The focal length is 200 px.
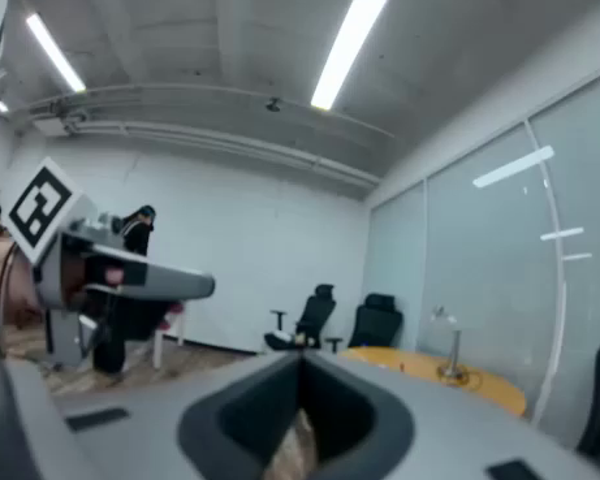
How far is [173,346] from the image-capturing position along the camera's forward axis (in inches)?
79.64

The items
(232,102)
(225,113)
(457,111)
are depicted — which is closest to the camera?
(457,111)

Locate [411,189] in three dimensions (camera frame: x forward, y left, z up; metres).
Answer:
(2.002, -1.242, 0.583)

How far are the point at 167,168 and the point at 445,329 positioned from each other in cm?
390.3

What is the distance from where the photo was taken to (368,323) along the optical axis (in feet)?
6.066

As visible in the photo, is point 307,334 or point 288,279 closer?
point 307,334

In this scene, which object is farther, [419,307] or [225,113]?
[225,113]

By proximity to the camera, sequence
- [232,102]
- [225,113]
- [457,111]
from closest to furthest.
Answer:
[457,111]
[232,102]
[225,113]

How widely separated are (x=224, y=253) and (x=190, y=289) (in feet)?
8.490

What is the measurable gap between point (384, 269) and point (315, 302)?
3.045 ft

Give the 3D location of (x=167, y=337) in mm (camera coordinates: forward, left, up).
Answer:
(2167, 1814, -1295)

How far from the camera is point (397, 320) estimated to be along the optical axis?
165.0 centimetres

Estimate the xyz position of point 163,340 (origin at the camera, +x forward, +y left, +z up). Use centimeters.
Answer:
(211.5, 184.7, -131.3)

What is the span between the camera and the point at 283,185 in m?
2.913

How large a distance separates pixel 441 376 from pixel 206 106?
408.8 cm

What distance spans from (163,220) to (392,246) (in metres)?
3.065

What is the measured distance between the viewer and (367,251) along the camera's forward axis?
267.1 centimetres

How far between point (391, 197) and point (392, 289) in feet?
3.792

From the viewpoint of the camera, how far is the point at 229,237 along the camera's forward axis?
103.06 inches

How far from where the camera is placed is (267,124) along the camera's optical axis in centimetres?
281.0

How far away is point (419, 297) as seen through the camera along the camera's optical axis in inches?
61.63

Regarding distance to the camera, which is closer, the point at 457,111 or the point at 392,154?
the point at 457,111

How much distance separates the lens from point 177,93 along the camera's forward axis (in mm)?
2235
